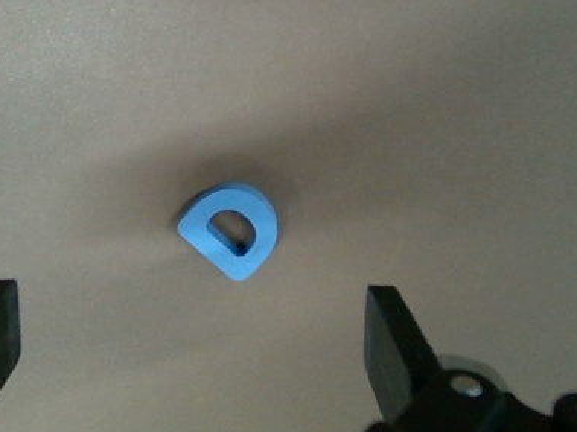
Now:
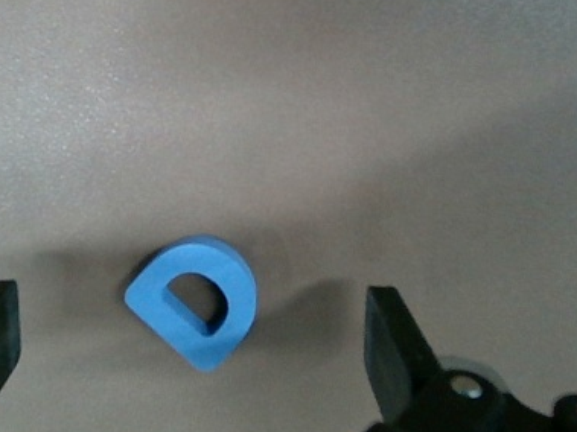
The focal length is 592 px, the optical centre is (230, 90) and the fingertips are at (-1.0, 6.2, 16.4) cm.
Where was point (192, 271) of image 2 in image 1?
[227, 208]
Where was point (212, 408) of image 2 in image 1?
[242, 307]
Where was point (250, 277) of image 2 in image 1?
[272, 213]
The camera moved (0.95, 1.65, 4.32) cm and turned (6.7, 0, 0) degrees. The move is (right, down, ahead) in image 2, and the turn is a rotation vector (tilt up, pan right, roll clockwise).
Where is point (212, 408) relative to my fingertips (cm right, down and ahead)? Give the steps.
Match in image 1: (242, 307)
Lens distortion: small
With the camera's turn undone = (242, 307) rotated by (-6.7, 0, 0) degrees = (243, 389)
Shift in x = 243 - 212 = 31 px
Pixels from centre = 243 - 230 = 13 px
Depth = (focal length * move right - pixels from centre * move ahead) / shift = (592 * 0.95 - 13 * 4.32) / 31 = (562.4 - 56.16) / 31 = 506.24 / 31 = 16.3 cm
Right of the camera = (x - centre x) * depth / focal length = (212 - 230) * 16.3 / 592 = -0.5 cm
Down from the camera = (y - centre y) * depth / focal length = (408 - 90) * 16.3 / 592 = 8.8 cm
From the fingertips = (right, down, depth) - fingertips = (-0.5, 8.8, 16.3) - (-1.0, 6.2, 16.4) = (0.5, 2.6, -0.1) cm
Between the fingers? no
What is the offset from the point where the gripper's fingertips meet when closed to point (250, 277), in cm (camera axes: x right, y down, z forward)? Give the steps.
Match in image 1: (272, 213)
Lens distortion: small
With the camera's turn undone = (272, 213) rotated by (-6.7, 0, 0) degrees = (273, 287)
Shift in x = 273 - 250 = 23 px
Pixels from centre = 273 - 230 = 43 px
Depth = (focal length * move right - pixels from centre * move ahead) / shift = (592 * 0.95 - 43 * 4.32) / 23 = (562.4 - 185.76) / 23 = 376.64 / 23 = 16.4 cm
Right of the camera = (x - centre x) * depth / focal length = (250 - 230) * 16.4 / 592 = 0.6 cm
Down from the camera = (y - centre y) * depth / focal length = (277 - 90) * 16.4 / 592 = 5.2 cm
From the fingertips = (right, down, depth) - fingertips = (0.6, 5.2, 16.4) - (-1.0, 6.2, 16.4) = (1.6, -1.0, 0.0) cm
Between the fingers? maybe
